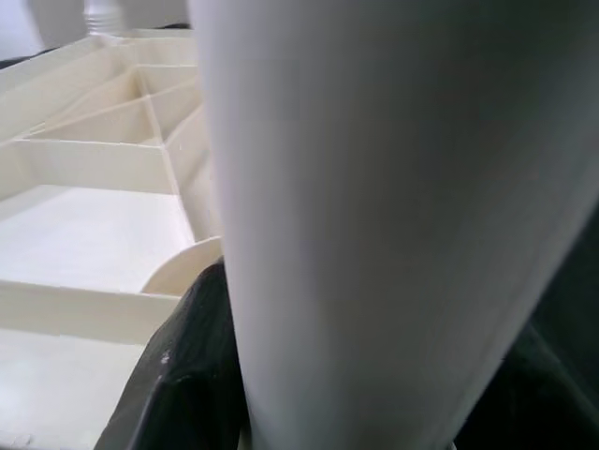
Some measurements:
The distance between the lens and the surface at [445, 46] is 4 cm.
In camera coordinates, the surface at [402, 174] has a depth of 4 cm.
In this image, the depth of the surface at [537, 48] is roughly 4 cm.
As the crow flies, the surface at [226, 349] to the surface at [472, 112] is 5 cm.
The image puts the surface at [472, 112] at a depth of 4 cm.
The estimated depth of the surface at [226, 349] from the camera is 6 cm.
